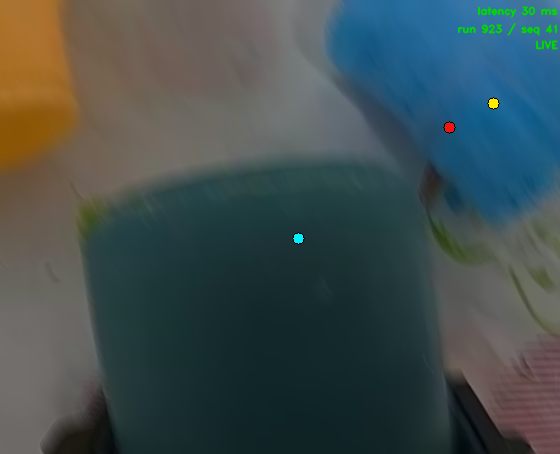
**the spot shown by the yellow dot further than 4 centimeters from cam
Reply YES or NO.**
YES.

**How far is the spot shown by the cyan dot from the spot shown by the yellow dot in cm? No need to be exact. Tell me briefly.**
About 6 centimeters, straight-line.

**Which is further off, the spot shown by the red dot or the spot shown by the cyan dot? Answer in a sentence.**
I think the spot shown by the red dot.

